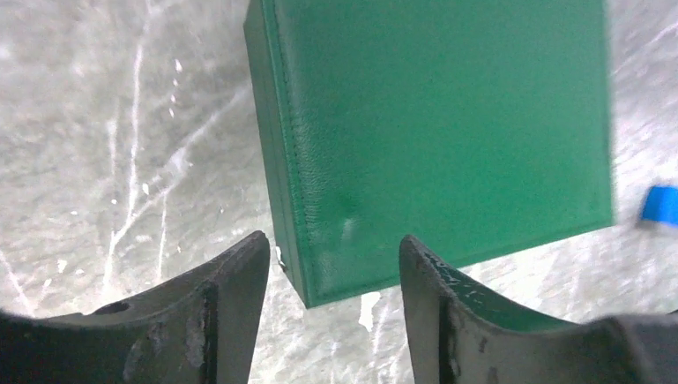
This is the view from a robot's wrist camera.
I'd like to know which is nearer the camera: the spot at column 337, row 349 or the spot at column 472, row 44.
the spot at column 472, row 44
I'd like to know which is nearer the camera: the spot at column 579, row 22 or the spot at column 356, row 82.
the spot at column 356, row 82
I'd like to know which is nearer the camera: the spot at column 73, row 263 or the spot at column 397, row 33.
the spot at column 397, row 33
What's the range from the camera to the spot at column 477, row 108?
8.5 inches
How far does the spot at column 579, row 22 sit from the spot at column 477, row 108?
3.7 inches
